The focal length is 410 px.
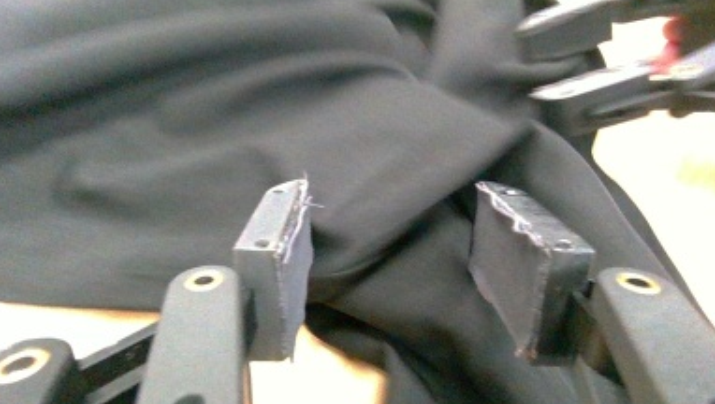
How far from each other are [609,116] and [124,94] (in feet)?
0.645

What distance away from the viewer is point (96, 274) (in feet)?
0.442

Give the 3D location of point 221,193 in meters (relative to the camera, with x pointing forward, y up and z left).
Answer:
(0.157, 0.003, 0.053)

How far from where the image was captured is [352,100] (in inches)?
7.07

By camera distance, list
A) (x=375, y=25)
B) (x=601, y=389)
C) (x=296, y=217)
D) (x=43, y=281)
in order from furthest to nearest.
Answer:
(x=375, y=25)
(x=43, y=281)
(x=296, y=217)
(x=601, y=389)

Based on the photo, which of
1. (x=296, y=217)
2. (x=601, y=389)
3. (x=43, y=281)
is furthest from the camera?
(x=43, y=281)

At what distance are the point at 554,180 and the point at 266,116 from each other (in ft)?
0.394

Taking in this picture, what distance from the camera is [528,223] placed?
84mm

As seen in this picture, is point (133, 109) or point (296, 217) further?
point (133, 109)

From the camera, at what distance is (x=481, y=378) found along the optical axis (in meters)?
0.124

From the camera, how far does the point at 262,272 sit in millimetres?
75

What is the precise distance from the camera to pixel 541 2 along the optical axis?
227mm

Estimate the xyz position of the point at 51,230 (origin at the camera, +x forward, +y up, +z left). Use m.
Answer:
(0.147, -0.011, 0.113)

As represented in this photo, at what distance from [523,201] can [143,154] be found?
5.74 inches

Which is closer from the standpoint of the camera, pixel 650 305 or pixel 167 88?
pixel 650 305

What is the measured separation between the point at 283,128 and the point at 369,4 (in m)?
0.087

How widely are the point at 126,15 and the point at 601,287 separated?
201 mm

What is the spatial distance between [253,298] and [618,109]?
15.4 cm

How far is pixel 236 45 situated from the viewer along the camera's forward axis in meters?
0.180

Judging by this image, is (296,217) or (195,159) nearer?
(296,217)

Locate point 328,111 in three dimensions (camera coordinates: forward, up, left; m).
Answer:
(0.177, 0.039, 0.013)

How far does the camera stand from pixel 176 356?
0.180ft

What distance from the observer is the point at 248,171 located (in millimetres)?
161
